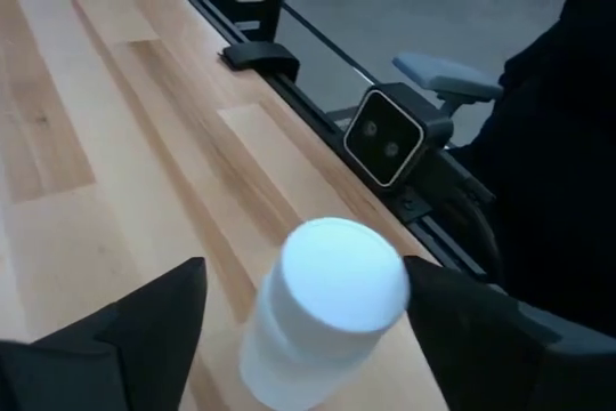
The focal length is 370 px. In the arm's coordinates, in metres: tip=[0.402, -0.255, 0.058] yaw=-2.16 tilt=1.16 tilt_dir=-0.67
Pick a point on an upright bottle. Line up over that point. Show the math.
Upright bottle: at (327, 308)
Going straight down, the gripper lands at: (308, 273)
Error right in the image ≈ 0.001 m
Error up in the image ≈ -0.017 m
Image right, in the arm's axes = (cos(yaw), sin(yaw)) = (cos(-2.16), sin(-2.16)) = (-0.556, -0.831)
Image up, in the arm's axes = (-sin(yaw), cos(yaw)) = (0.831, -0.556)
Move = error right × image right + error up × image up = 0.001 × (-0.556, -0.831) + (-0.017) × (0.831, -0.556) = (-0.015, 0.009) m
New position = tip + move = (0.402, -0.255) + (-0.015, 0.009) = (0.387, -0.246) m
Length of the move = √((-0.015)² + 0.009²) = 0.017 m
Lined up already (within 0.02 m)? 0.017 < 0.02, so yes
